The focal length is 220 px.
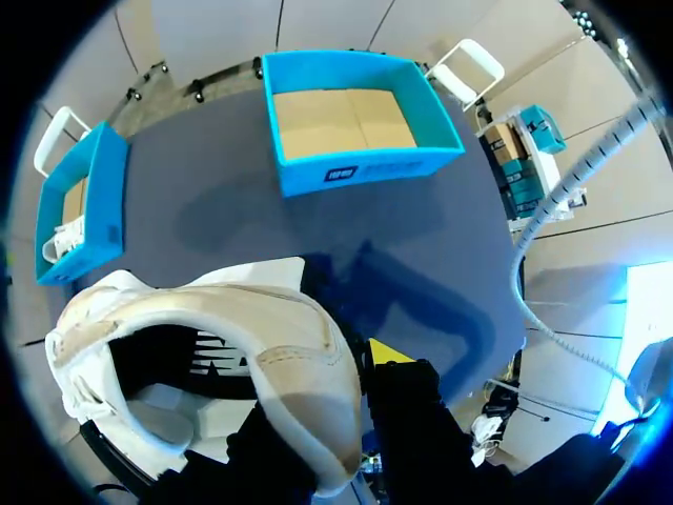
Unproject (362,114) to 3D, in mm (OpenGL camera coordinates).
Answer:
(27, 367, -476)

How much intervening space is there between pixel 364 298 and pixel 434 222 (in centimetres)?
25.4

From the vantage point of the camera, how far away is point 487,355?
21.40 inches

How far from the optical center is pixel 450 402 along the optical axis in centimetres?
49.2

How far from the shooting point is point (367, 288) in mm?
449

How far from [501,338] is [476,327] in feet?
0.490

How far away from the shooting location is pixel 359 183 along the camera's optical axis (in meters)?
0.460

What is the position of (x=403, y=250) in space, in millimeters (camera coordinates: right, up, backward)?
(114, 18, -479)

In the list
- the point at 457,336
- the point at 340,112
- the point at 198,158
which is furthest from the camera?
the point at 457,336

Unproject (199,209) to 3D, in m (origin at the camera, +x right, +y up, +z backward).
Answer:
(-0.306, 0.099, -0.361)

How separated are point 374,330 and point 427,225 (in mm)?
272

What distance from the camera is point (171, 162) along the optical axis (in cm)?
34.2

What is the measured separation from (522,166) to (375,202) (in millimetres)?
1386

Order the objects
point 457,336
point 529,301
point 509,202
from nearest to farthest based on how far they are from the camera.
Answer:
point 457,336
point 509,202
point 529,301

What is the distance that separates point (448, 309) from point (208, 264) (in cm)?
54.7

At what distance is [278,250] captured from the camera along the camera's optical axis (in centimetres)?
40.4

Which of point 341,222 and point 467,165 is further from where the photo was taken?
point 467,165

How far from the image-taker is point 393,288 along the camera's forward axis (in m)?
0.465

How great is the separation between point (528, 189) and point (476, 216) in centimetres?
105.3

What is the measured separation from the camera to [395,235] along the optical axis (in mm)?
476

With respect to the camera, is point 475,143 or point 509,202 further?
point 509,202

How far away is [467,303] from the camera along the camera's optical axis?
0.524 metres

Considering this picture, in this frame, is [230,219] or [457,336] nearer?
[230,219]
